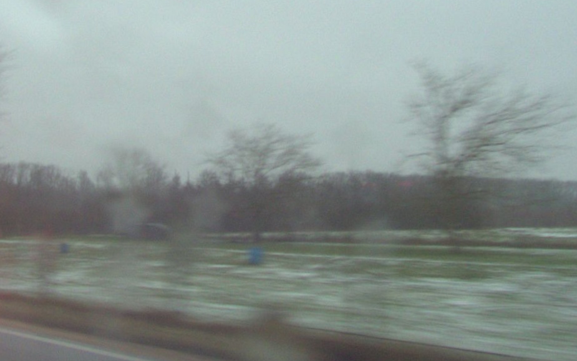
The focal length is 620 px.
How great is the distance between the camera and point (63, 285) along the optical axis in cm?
1982

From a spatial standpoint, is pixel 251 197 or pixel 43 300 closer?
pixel 43 300

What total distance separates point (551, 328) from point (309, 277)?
444 inches

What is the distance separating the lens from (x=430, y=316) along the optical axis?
15.2 m

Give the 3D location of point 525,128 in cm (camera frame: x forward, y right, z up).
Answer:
(3773, 1275, 274)

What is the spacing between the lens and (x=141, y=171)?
55818 millimetres

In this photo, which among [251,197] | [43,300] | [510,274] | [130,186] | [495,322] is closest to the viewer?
[495,322]

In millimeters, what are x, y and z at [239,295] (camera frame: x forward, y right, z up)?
(18254, -1451, -3259)

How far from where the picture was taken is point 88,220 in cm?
6623

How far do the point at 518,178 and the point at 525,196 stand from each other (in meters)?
2.30

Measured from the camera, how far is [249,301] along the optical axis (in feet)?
55.7

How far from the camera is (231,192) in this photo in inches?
2085

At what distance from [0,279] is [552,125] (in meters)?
29.7

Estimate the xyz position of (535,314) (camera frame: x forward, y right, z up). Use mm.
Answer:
(15985, 5662, -3074)

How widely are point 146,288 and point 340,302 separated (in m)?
6.47

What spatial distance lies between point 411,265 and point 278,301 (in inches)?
543

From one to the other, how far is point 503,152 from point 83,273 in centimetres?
2304

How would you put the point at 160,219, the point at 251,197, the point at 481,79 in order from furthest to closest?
the point at 160,219 > the point at 251,197 > the point at 481,79

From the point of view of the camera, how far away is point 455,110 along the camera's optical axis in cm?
3637

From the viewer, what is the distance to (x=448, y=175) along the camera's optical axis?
38622 mm

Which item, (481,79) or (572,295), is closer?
(572,295)

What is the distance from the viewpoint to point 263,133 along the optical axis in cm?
5041

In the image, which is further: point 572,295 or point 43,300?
point 572,295
